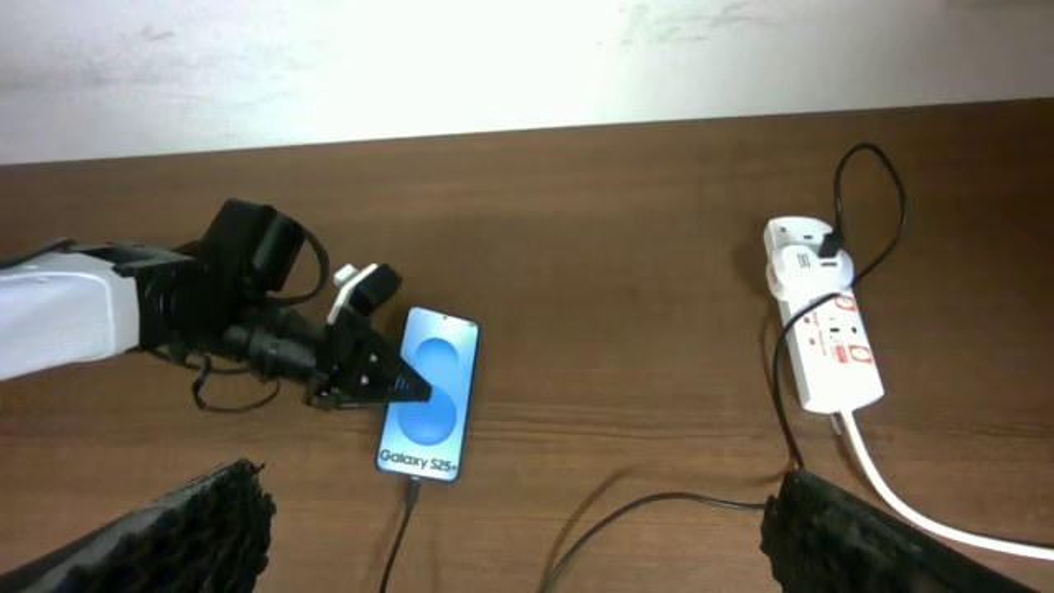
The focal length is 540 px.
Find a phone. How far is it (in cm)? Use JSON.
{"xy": [422, 435], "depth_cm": 47.9}
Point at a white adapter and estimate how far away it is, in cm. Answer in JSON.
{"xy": [832, 356], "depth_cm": 47.8}
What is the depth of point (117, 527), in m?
0.066
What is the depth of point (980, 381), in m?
0.480
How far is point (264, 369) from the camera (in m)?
0.439
